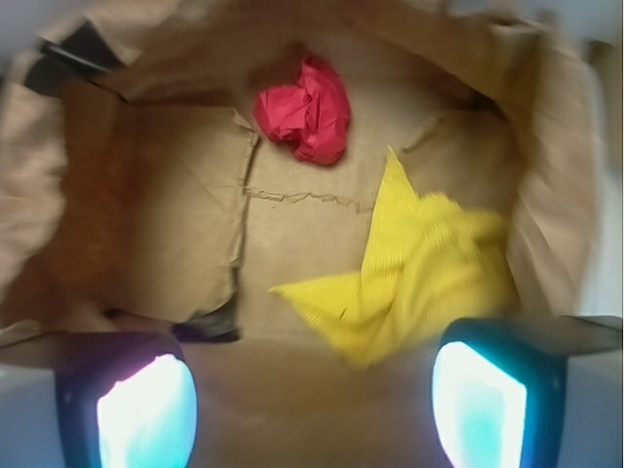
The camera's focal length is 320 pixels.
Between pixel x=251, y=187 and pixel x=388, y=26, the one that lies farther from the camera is pixel x=251, y=187.
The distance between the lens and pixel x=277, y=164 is 21.7 cm.
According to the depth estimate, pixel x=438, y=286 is 17.4 cm from the camera.
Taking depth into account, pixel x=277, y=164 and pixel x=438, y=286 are 12.6 cm apart.
